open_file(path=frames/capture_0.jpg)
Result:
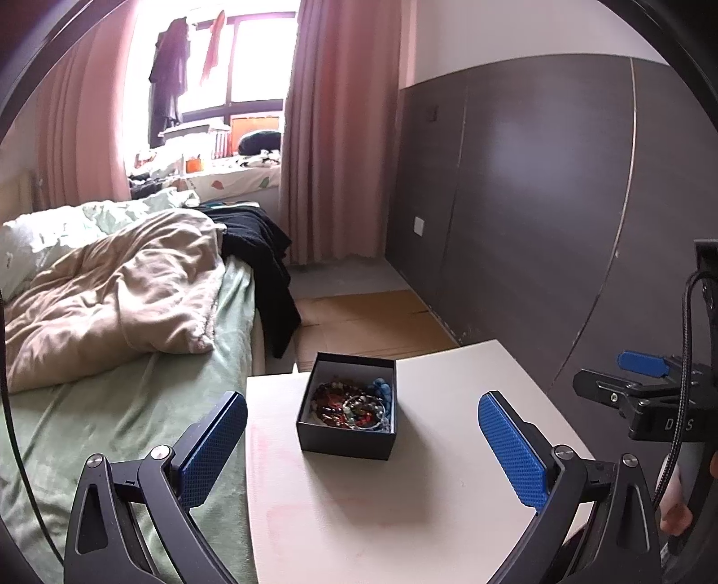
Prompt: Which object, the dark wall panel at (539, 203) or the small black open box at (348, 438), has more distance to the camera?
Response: the dark wall panel

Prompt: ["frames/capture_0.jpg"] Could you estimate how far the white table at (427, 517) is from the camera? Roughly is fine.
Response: 23 centimeters

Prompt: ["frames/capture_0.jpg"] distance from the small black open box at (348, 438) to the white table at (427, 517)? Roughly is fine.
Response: 13 centimeters

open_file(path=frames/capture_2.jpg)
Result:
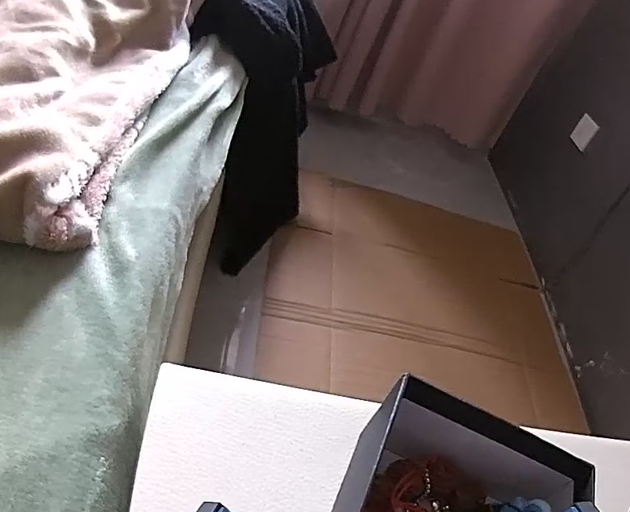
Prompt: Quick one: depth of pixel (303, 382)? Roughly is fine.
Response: 80 centimeters

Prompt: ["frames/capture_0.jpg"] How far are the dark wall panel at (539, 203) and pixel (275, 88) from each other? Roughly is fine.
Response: 244 centimeters

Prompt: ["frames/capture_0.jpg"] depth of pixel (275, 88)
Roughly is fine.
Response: 181 centimeters

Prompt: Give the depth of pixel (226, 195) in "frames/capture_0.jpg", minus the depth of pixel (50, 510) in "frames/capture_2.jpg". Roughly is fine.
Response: 126 centimeters

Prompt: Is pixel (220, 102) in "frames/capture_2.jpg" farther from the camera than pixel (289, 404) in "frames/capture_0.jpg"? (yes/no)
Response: yes

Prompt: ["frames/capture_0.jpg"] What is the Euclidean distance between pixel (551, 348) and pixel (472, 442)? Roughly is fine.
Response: 58 centimeters

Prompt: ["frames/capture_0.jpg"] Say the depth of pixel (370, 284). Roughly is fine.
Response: 161 centimeters

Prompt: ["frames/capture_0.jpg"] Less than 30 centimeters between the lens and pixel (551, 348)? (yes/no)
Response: no

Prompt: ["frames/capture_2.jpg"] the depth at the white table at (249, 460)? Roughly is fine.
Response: 21 centimeters

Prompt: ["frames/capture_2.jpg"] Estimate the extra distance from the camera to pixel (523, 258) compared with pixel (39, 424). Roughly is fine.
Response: 108 centimeters

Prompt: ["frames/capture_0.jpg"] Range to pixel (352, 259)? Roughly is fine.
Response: 188 centimeters

